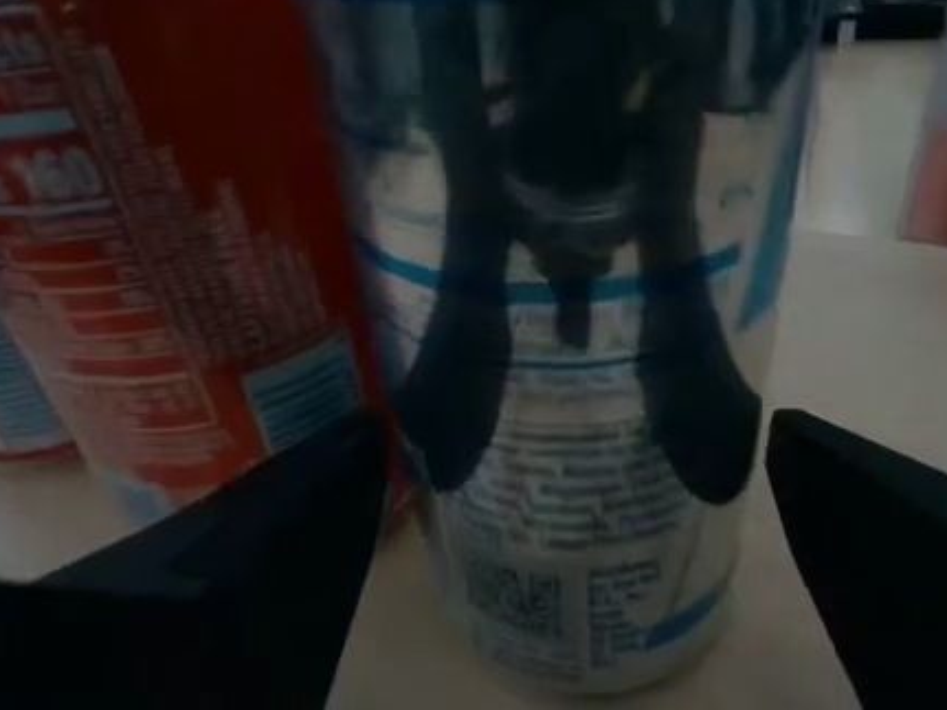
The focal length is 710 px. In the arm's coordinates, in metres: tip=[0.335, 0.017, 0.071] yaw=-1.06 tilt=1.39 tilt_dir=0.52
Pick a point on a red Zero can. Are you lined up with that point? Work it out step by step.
Red Zero can: at (80, 58)
Spot straight below the gripper: (589, 604)
Error right in the image ≈ -0.055 m
Error up in the image ≈ -0.004 m
Image right, in the arm's axes = (cos(yaw), sin(yaw)) = (cos(-1.06), sin(-1.06)) = (0.489, -0.872)
Image up, in the arm's axes = (-sin(yaw), cos(yaw)) = (0.872, 0.489)
Move = error right * image right + error up * image up = -0.055 * (0.489, -0.872) + (-0.004) * (0.872, 0.489) = (-0.030, 0.046) m
New position = tip + move = (0.335, 0.017) + (-0.030, 0.046) = (0.305, 0.063) m
Length of the move = sqrt((-0.030)^2 + 0.046^2) = 0.055 m
Lined up (within 0.02 m)? 0.055 >= 0.02, so no
